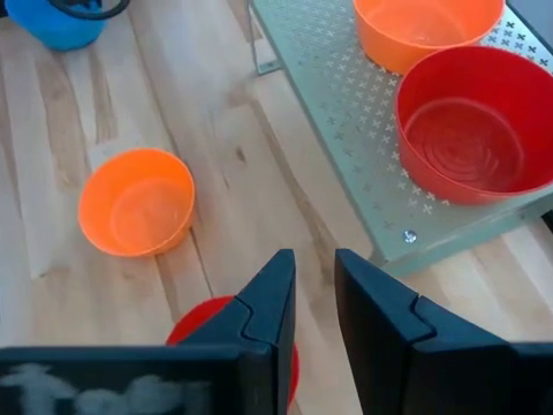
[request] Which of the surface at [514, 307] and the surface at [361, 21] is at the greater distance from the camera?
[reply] The surface at [514, 307].
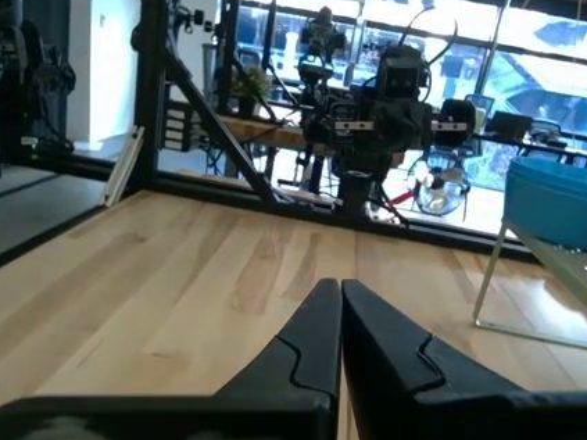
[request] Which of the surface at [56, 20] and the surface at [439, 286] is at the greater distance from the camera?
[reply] The surface at [56, 20].
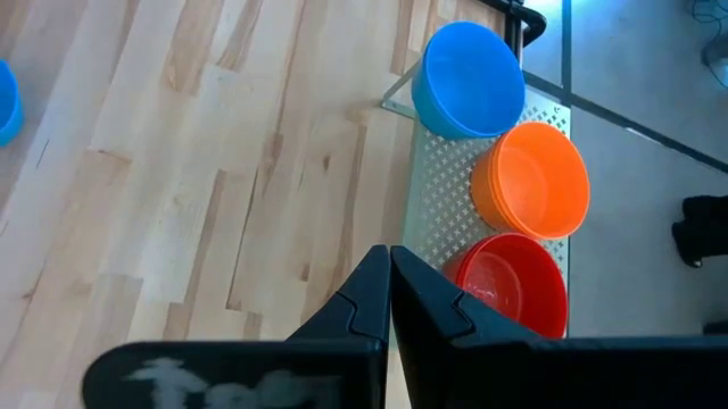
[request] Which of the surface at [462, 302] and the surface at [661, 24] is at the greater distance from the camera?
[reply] The surface at [661, 24].
